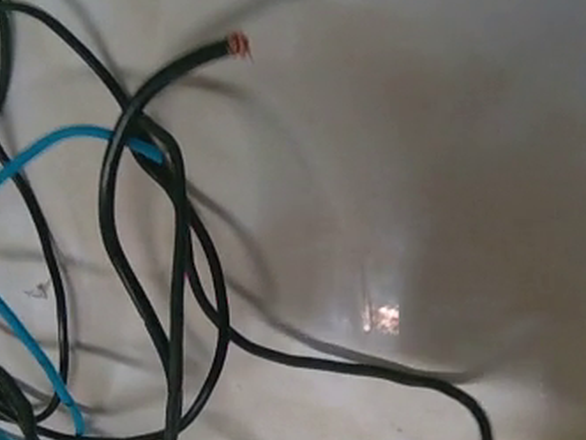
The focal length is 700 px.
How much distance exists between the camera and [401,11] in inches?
3.72

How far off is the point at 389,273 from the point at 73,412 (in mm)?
87

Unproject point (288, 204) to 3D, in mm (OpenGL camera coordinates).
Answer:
(-1, 2, -113)

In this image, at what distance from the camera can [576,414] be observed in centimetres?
9.7

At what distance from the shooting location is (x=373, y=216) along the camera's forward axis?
0.105 m

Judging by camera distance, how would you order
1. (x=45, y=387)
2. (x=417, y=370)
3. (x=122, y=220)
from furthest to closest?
(x=45, y=387) > (x=122, y=220) > (x=417, y=370)

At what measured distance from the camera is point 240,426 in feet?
0.436

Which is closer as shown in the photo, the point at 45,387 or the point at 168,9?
the point at 168,9

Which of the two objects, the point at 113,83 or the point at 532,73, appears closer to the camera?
the point at 532,73

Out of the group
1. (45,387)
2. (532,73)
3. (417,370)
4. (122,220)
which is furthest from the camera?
(45,387)

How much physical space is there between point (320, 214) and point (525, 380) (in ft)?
0.132

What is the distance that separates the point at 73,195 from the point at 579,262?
94 mm

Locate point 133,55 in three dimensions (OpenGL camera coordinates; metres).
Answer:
(-0.026, 0.027, -0.120)

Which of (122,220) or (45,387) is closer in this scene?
(122,220)

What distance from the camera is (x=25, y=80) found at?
0.444ft

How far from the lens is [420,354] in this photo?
0.353 feet

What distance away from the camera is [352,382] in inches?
4.58

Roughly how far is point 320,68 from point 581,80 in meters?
0.037

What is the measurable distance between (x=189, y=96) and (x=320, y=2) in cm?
2.8

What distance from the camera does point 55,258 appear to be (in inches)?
5.74

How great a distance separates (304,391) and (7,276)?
0.075m

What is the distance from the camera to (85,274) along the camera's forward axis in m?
0.143

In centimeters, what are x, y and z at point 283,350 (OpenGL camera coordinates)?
(-0.2, -2.3, -12.2)
